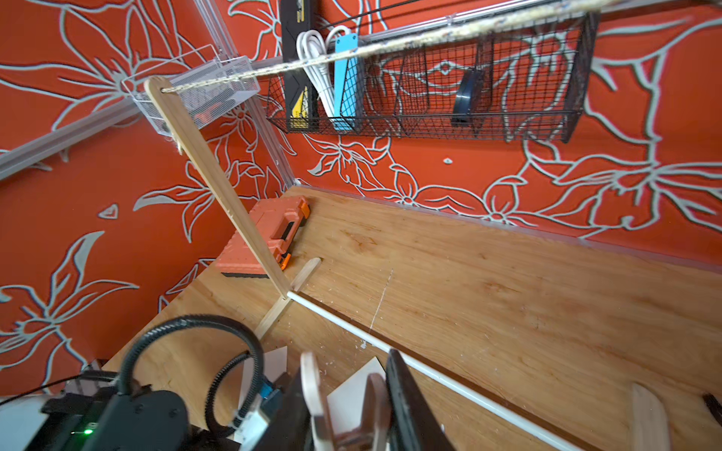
(1) Give me the range from the camera to the spot at (400, 377). Measure in mm.
Solution: 78 mm
(2) Depth of the spot at (649, 378) minus depth of the wooden clothespeg located at (312, 382)? Measure in mm.
Solution: 267 mm
(3) I'd like the distance from the camera to the spot at (581, 270). Measure in mm.
Solution: 472 mm
(4) Distance of the spot at (293, 417) from the lens? Measure in mm.
Solution: 65 mm
